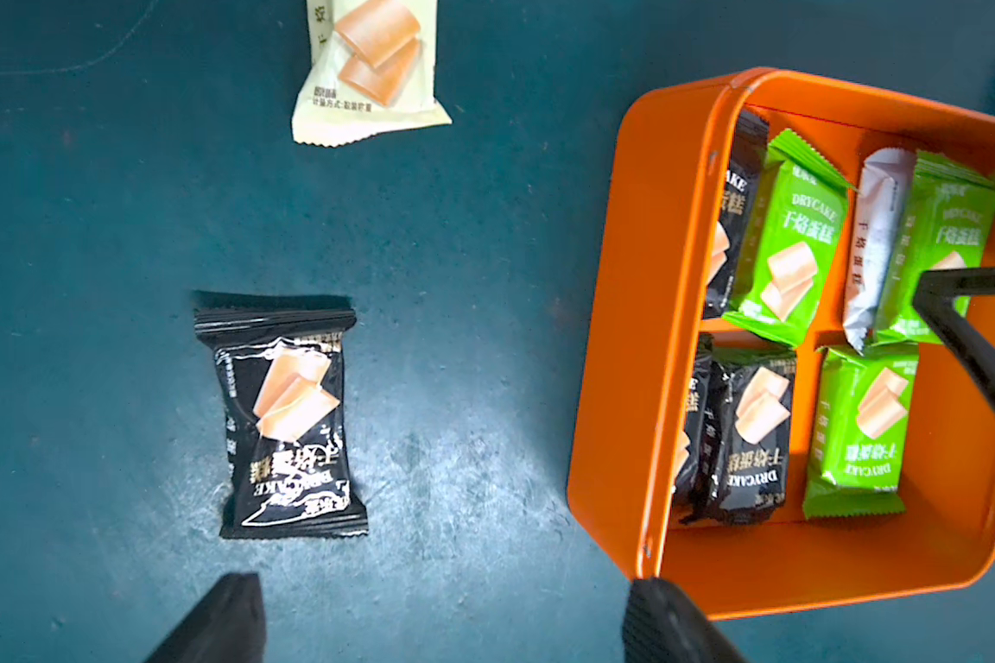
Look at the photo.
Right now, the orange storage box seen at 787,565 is 22cm from the gripper tips.
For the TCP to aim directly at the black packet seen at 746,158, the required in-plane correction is 12cm to the right and 3cm up.
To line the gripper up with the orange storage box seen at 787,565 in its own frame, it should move 14cm to the right and 12cm down.
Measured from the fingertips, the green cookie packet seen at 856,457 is 26cm away.
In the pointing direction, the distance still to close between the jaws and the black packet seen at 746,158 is 17cm.
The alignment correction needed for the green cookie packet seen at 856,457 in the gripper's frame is 19cm to the right and 10cm down.
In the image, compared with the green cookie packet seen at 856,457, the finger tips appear lower.
